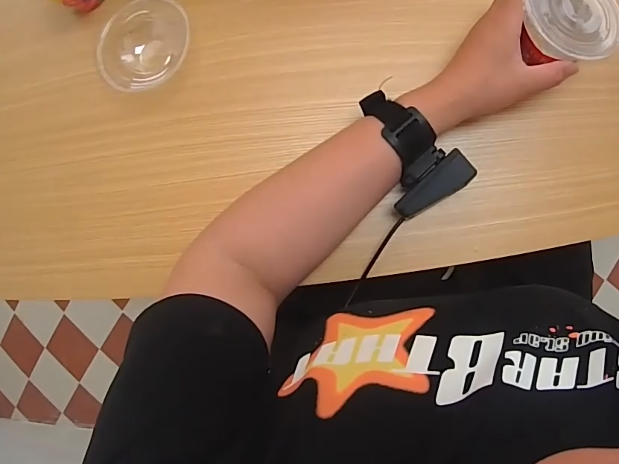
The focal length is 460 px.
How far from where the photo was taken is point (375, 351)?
0.262 m

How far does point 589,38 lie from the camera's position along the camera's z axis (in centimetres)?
29.5

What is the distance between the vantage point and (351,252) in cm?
40.4

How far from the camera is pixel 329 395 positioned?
236 mm

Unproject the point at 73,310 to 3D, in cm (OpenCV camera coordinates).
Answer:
(-69.0, 24.3, 119.0)

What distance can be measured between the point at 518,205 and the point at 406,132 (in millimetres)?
137

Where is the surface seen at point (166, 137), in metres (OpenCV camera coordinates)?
(-0.135, -0.082, 0.406)

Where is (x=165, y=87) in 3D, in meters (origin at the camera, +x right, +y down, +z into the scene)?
(-0.140, -0.130, 0.405)

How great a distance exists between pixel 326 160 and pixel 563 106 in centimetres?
26.0

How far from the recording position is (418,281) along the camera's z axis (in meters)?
0.513

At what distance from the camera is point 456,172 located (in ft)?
1.173

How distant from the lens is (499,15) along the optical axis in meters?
0.325

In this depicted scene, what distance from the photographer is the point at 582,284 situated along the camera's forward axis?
53.9cm

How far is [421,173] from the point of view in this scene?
0.359 meters

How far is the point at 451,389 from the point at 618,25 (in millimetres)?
331
